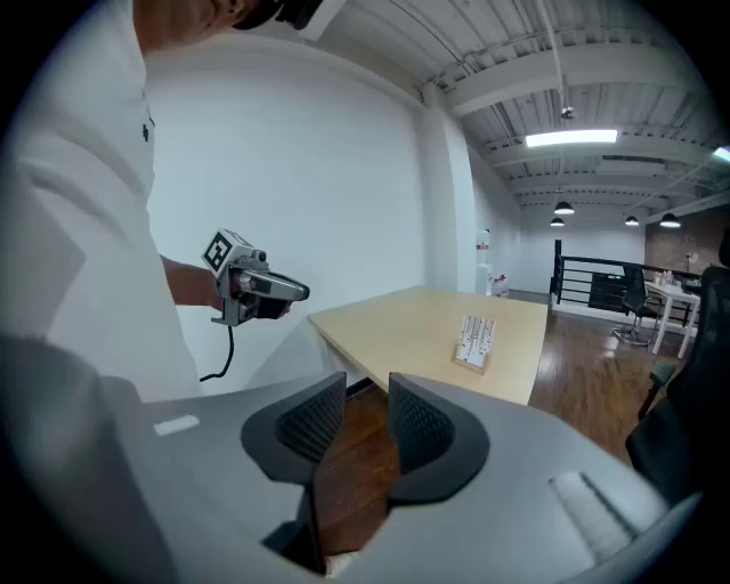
From the viewpoint of this photo, the white card at pixel (476, 333) is 43.0 centimetres away.
From the viewpoint of this photo, the desk at pixel (398, 321) is 79.2 centimetres away.
From the viewpoint of this photo, point (465, 168) is 141.9 centimetres away.
From the viewpoint of this photo, point (368, 246) is 117.9 centimetres away.
From the viewpoint of this photo, point (298, 395) is 7.4 centimetres away.
From the viewpoint of this photo, point (434, 260) is 158.7 centimetres away.
From the camera's viewpoint, the closer of point (315, 293) and point (364, 273) is point (315, 293).
